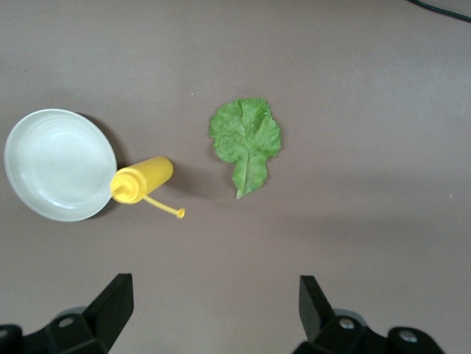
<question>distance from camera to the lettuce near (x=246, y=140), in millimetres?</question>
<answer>476 mm</answer>
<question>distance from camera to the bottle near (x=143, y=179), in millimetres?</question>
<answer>378 mm</answer>
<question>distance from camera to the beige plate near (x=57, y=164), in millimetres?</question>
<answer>513 mm</answer>
